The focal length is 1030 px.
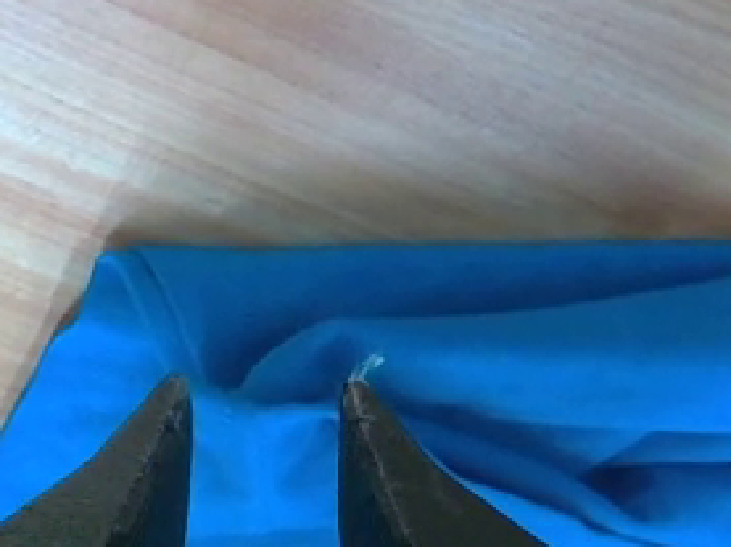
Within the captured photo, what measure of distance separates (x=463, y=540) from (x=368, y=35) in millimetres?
131

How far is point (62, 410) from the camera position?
0.235 metres

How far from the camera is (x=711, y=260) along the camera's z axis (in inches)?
9.02

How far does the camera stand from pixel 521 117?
0.706ft

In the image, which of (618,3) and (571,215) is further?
(571,215)

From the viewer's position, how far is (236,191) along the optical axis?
217 millimetres

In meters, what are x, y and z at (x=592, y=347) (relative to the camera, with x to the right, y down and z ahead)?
(0.045, 0.015, 0.212)

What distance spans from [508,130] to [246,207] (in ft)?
0.187

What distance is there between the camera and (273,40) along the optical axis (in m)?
0.200

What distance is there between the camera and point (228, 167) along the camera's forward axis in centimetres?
21.4

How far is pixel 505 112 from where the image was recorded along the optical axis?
8.43 inches

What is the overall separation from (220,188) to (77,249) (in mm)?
35

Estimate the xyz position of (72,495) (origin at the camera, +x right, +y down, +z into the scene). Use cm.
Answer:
(-2.8, 2.2, 9.8)

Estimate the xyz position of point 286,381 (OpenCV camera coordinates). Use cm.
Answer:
(-1.6, 2.2, 20.9)

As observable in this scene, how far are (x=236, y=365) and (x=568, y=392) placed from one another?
68 mm

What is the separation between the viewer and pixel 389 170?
21.8 centimetres

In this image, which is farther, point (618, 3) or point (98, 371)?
point (98, 371)

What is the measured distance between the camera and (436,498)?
0.102 m

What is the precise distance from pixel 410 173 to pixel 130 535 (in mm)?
141

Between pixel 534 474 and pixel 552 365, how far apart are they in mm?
28
